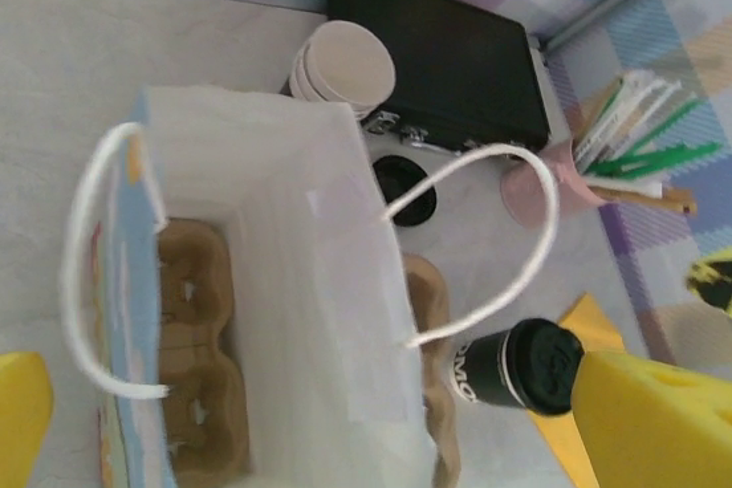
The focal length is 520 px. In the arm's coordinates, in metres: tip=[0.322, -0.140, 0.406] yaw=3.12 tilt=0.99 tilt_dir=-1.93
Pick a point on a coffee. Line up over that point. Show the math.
Coffee: pixel (521, 365)
Where the gripper would land: (155, 411)
Error right in the image ≈ 0.346 m
Error up in the image ≈ 0.046 m
Image right, in the arm's axes = (cos(yaw), sin(yaw)) = (cos(3.12), sin(3.12)) = (-1.000, 0.022)
Image up, in the arm's axes = (-sin(yaw), cos(yaw)) = (-0.022, -1.000)
Move = error right × image right + error up × image up = 0.346 × (-1.000, 0.022) + 0.046 × (-0.022, -1.000) = (-0.347, -0.038) m
Goal = tip + move = (0.322, -0.140) + (-0.347, -0.038) = (-0.025, -0.178) m
Length of the move = √((-0.347)² + (-0.038)²) = 0.349 m
Lined up before the move (within 0.02 m)? 0.349 ≥ 0.02, so no
